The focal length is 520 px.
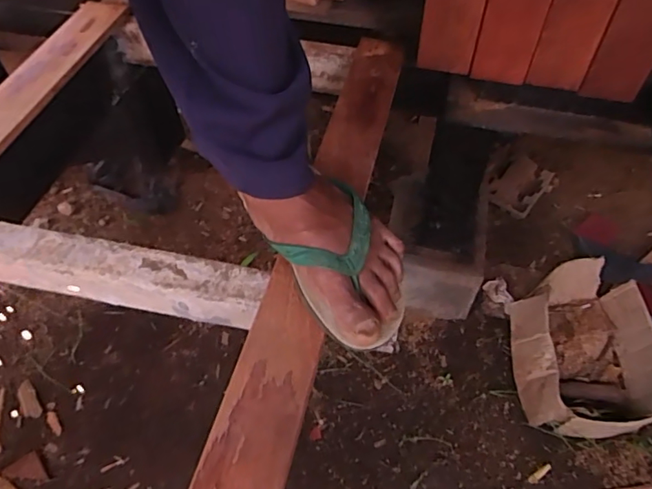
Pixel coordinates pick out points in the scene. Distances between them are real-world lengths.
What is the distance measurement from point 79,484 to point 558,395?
95.7 centimetres

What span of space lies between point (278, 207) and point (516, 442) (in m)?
0.851

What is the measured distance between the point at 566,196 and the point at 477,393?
2.073ft

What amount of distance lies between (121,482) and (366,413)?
0.503 metres

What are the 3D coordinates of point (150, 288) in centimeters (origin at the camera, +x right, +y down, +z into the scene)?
(-16.2, 4.1, 49.5)

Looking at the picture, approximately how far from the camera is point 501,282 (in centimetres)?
123.8

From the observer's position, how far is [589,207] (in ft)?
4.381

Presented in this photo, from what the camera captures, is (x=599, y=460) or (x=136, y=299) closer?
(x=136, y=299)

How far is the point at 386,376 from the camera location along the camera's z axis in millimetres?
1159

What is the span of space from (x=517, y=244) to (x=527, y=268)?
87 millimetres

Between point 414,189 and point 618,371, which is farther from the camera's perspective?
point 414,189

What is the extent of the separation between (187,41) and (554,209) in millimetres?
1248

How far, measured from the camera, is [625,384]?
1.060 m

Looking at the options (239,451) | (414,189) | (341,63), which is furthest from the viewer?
(414,189)

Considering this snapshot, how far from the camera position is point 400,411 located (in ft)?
3.634

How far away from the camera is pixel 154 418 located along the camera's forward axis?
44.83 inches

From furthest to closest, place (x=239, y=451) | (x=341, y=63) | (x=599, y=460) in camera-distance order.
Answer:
1. (x=599, y=460)
2. (x=341, y=63)
3. (x=239, y=451)

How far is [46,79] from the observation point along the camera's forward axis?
26.61 inches

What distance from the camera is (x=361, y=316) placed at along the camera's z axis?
0.425 meters

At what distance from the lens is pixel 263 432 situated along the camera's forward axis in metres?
0.392

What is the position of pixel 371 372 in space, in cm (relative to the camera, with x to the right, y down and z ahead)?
(10.5, 28.9, 116.3)

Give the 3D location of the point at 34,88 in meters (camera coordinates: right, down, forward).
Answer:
(-0.358, -0.193, 0.663)

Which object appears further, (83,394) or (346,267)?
(83,394)
